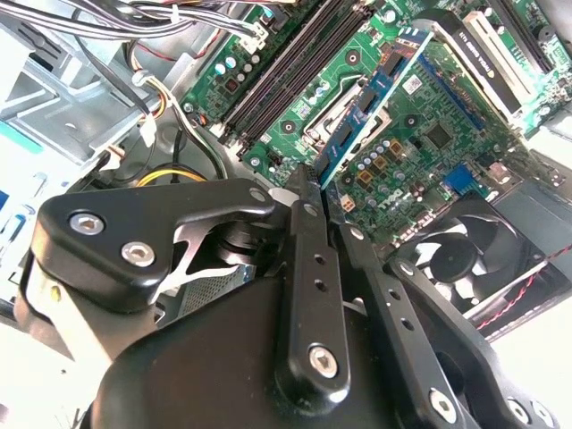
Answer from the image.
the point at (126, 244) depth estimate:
7.6 cm
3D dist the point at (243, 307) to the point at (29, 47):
13.9 cm
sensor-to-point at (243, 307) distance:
8.0 cm
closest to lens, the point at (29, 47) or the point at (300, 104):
the point at (29, 47)
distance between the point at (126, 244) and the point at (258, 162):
24.7 cm
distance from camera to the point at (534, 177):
28.1 cm
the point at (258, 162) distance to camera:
31.7 cm
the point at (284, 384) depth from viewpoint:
6.5 cm
